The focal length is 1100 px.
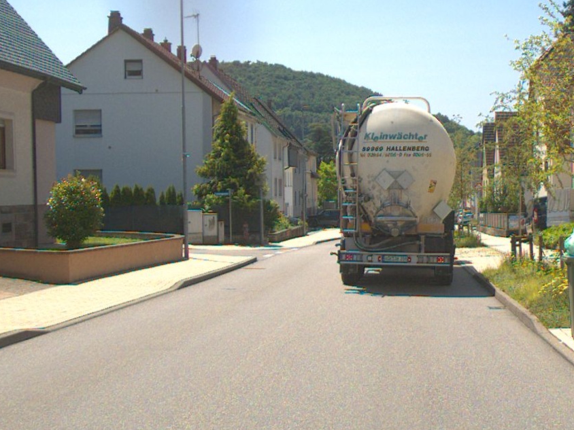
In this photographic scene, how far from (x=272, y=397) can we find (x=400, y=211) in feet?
41.7

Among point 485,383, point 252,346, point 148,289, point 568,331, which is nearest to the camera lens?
point 485,383

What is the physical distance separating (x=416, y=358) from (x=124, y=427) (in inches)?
176

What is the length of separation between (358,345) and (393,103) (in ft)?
32.8

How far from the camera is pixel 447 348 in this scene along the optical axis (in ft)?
42.0

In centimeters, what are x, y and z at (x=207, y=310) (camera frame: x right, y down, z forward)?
(-130, 150, 1838)

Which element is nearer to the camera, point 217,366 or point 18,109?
point 217,366

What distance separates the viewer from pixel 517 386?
9.92 meters

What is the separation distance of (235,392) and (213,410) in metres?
0.91

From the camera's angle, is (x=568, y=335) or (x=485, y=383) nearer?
(x=485, y=383)

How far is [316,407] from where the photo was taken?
891 centimetres

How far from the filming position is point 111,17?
58.2 meters

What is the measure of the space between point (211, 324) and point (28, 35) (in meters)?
20.5

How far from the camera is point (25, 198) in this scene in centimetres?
3097

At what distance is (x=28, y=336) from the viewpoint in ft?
45.7

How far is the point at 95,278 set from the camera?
24524 millimetres

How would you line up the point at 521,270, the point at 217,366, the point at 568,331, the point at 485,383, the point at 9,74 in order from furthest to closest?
1. the point at 9,74
2. the point at 521,270
3. the point at 568,331
4. the point at 217,366
5. the point at 485,383

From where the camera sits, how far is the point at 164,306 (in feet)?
62.3

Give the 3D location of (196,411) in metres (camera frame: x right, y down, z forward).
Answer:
(-0.71, 1.49, 8.82)

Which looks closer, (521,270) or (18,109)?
(521,270)

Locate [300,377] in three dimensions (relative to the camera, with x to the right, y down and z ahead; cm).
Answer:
(14, 150, 1069)

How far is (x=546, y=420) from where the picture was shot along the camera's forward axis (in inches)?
327

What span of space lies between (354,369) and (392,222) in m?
11.2
